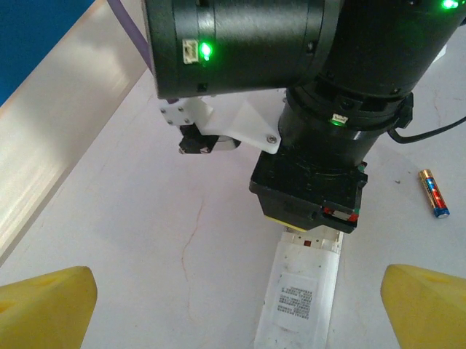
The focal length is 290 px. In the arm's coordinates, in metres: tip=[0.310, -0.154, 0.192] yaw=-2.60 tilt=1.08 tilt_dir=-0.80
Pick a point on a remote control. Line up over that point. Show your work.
Remote control: pixel (298, 291)
Going straight down, the gripper lands at: (328, 327)
Offset right in the image: about -0.018 m
Offset up in the image: about 0.027 m
Image right, in the arm's axes = (cos(yaw), sin(yaw)) = (cos(-2.60), sin(-2.60)) = (-0.857, -0.516)
Image up, in the arm's axes = (-sin(yaw), cos(yaw)) = (0.516, -0.857)
Move = offset right * image right + offset up * image up = -0.018 * (-0.857, -0.516) + 0.027 * (0.516, -0.857) = (0.029, -0.014) m
Goal = tip + move = (0.310, -0.154) + (0.029, -0.014) = (0.339, -0.168) m
Distance to move = sqrt(0.029^2 + (-0.014)^2) = 0.032 m
Already lined up (within 0.02 m)? 0.032 >= 0.02, so no
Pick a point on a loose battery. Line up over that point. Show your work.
Loose battery: pixel (433, 193)
Going straight down, the gripper lands at: (328, 327)
Offset right in the image: about 0.104 m
Offset up in the image: about 0.094 m
Image right, in the arm's axes = (cos(yaw), sin(yaw)) = (cos(-2.60), sin(-2.60)) = (-0.857, -0.516)
Image up, in the arm's axes = (-sin(yaw), cos(yaw)) = (0.516, -0.857)
Move = offset right * image right + offset up * image up = 0.104 * (-0.857, -0.516) + 0.094 * (0.516, -0.857) = (-0.041, -0.134) m
Goal = tip + move = (0.310, -0.154) + (-0.041, -0.134) = (0.269, -0.288) m
Distance to move = sqrt((-0.041)^2 + (-0.134)^2) = 0.140 m
Already lined up (within 0.02 m)? 0.140 >= 0.02, so no
